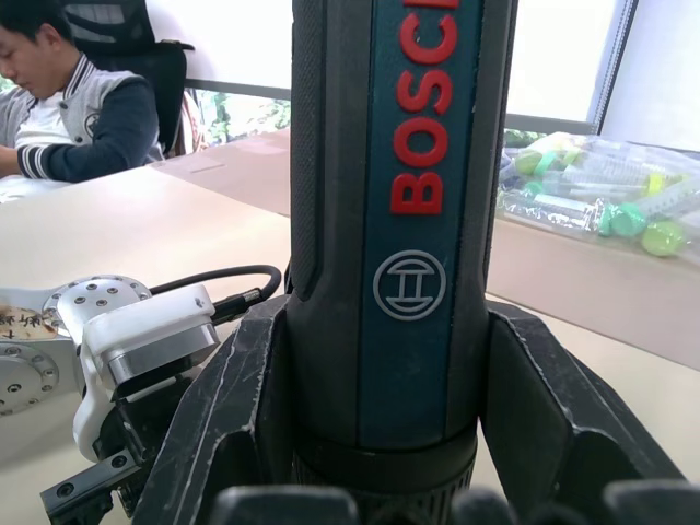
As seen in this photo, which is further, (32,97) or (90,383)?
(32,97)

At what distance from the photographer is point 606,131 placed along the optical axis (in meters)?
0.767

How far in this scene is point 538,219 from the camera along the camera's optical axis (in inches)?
18.47

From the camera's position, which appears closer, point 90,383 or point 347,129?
point 347,129

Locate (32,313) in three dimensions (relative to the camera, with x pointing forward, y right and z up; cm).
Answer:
(22.8, -17.3, -3.0)

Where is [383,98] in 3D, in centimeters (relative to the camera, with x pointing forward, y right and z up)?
(6.1, 0.4, 2.3)

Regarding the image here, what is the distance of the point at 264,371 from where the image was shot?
0.208 ft

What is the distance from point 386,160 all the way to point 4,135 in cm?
159.2

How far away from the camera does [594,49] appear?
74.3 centimetres

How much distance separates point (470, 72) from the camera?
0.206ft

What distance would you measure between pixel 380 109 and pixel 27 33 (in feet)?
4.642

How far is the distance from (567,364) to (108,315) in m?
0.161

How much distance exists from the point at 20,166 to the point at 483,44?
1342 mm

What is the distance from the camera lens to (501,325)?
0.250 ft

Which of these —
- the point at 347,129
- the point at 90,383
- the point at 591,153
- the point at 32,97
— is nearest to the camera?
the point at 347,129

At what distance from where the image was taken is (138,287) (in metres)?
0.251

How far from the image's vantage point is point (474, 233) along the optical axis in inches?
2.69
